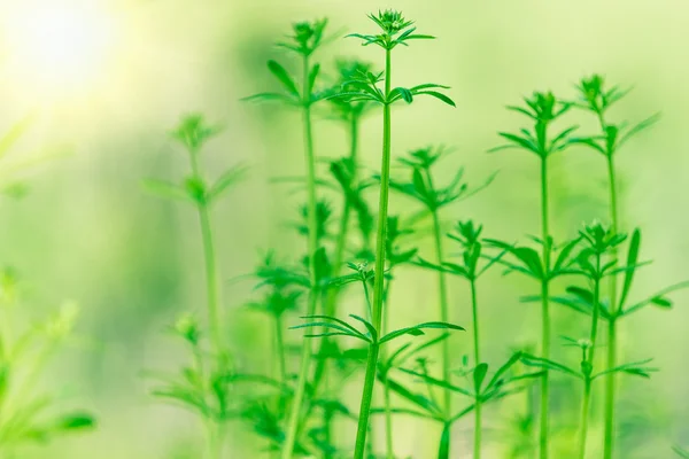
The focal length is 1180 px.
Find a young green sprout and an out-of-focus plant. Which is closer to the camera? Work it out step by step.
Young green sprout: pixel (381, 96), depth ≈ 52.6 cm
Out-of-focus plant: pixel (434, 207), depth ≈ 61.3 cm
Depths: 52.6 < 61.3
Closer to the camera: young green sprout
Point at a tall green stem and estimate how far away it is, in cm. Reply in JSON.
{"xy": [208, 266], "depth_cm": 74.4}
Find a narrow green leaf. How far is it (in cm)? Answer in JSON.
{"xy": [631, 263], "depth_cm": 58.7}
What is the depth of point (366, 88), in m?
0.520
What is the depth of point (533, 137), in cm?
59.8
